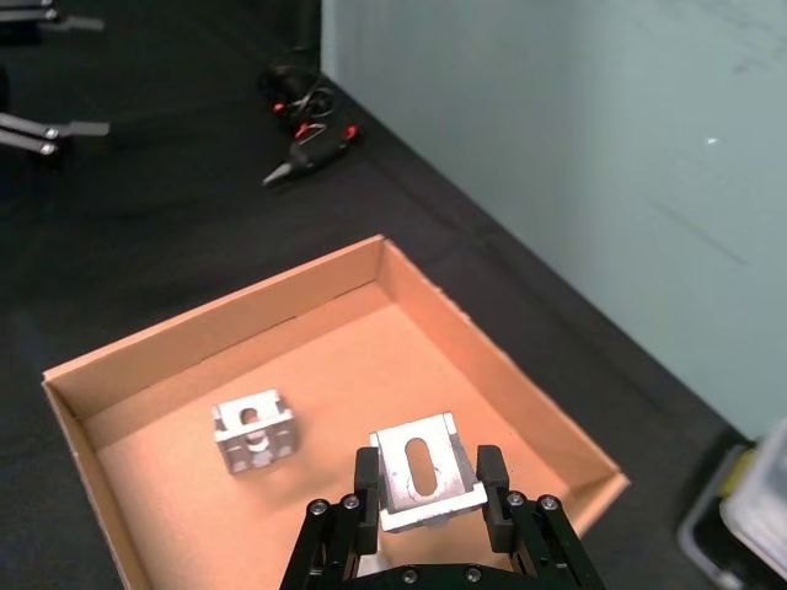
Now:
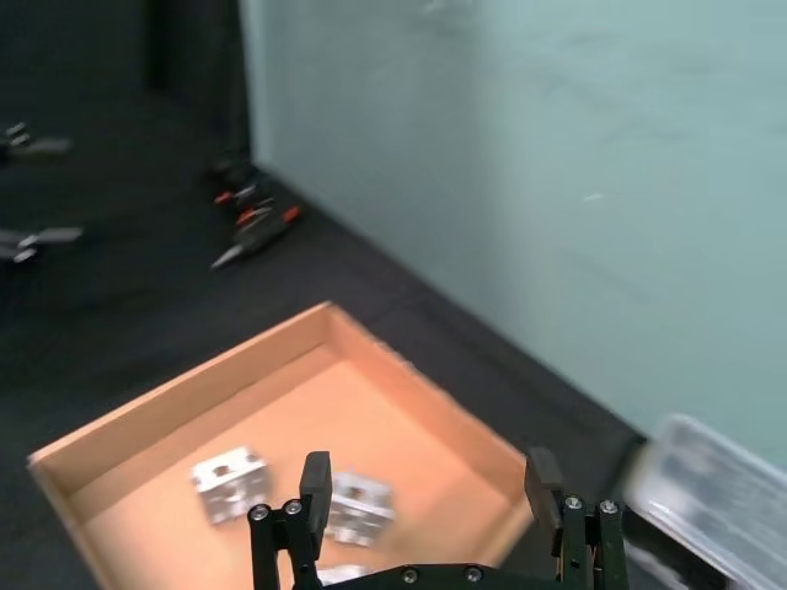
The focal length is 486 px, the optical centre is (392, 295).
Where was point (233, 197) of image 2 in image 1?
[288, 106]
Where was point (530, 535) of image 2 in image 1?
[590, 531]
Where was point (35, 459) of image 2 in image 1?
[47, 377]
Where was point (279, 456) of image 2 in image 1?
[312, 403]
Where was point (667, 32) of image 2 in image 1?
out of view
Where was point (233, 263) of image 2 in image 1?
[285, 181]
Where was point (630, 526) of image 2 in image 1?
[717, 544]
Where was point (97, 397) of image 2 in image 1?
[124, 315]
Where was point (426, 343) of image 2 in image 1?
[489, 294]
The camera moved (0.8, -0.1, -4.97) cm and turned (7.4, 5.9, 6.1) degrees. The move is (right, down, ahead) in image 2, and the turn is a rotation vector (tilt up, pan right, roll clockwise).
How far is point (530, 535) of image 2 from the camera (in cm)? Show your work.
Same point in image 1: (590, 531)
Lens distortion: small
With the camera's turn undone = (590, 531) rotated by (-7.4, -5.9, -6.1) degrees = (573, 581)
Parallax in y = 581 - 535 = 46 px
Pixels from centre = 581 - 295 = 286 px
Depth = (focal length * move down - pixels from centre * move ahead) / parallax = (486 * (-0.1) - 286 * (-4.97)) / 46 = (-48.6 - (-1421.42)) / 46 = 1372.82 / 46 = 29.8 cm
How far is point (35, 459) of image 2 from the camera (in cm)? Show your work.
Same point in image 1: (47, 377)
Lens distortion: small
With the camera's turn undone = (47, 377) rotated by (-7.4, -5.9, -6.1) degrees = (-34, 498)
Parallax in x = -34 - 35 = -69 px
Pixels from centre = -34 - 392 = -426 px
Depth = (focal length * move right - pixels from centre * move ahead) / parallax = (486 * 0.8 - (-426) * (-4.97)) / (-69) = (388.8 - 2117.22) / (-69) = -1728.42 / (-69) = 25.0 cm
